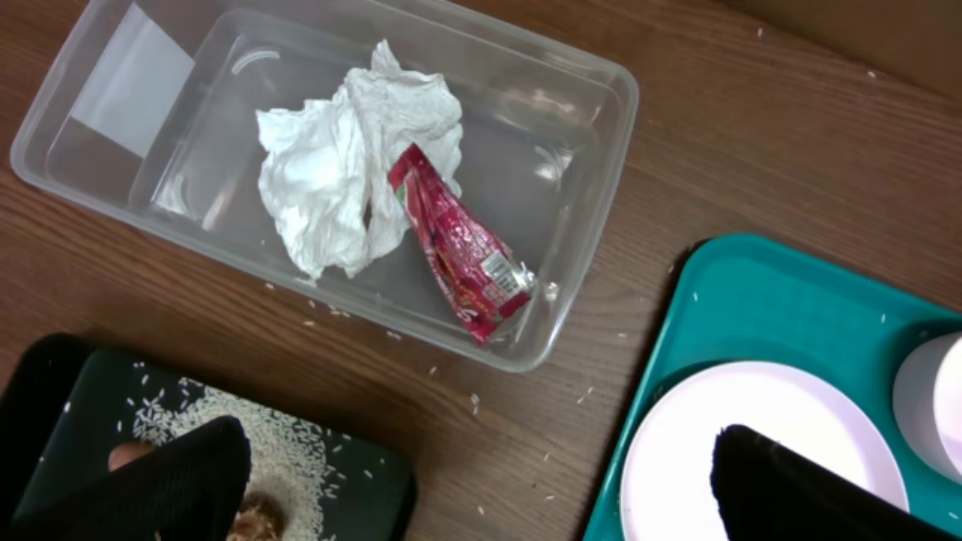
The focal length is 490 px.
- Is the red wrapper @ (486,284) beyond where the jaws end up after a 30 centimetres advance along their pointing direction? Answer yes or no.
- no
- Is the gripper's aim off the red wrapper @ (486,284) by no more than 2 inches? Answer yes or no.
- no
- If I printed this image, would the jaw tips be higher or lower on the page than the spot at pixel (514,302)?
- lower
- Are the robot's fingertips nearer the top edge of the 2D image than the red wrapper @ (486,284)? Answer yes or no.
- no
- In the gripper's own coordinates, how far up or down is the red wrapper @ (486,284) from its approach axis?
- down by 8.7 centimetres
